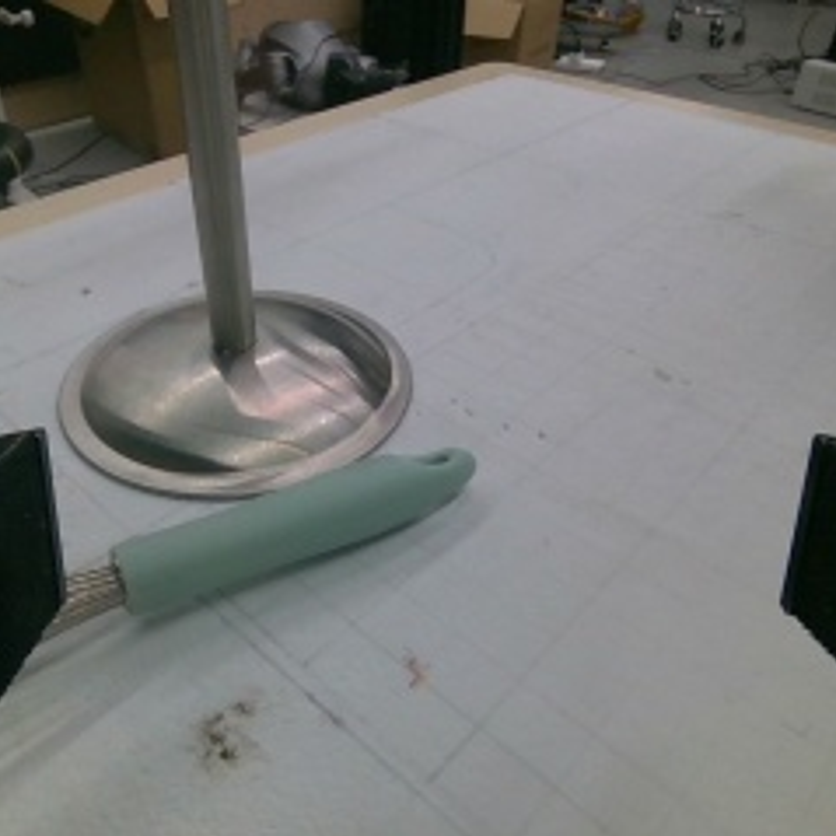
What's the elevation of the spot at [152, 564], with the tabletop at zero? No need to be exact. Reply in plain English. Relative to the tabletop, the height of the spot at [152, 564] is 2 cm.
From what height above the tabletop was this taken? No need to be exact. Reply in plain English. The camera is 19 cm above the tabletop.
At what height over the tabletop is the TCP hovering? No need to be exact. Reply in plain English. To bring its tips level with the tabletop, the hand must descend 11 cm.
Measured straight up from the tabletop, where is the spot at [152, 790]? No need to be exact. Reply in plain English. Relative to the tabletop, the height of the spot at [152, 790] is 0 cm.
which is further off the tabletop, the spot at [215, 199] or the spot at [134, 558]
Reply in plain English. The one that's higher is the spot at [215, 199].
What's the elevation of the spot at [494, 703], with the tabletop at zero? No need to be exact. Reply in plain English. Measured up from the tabletop, the spot at [494, 703] is at 0 cm.
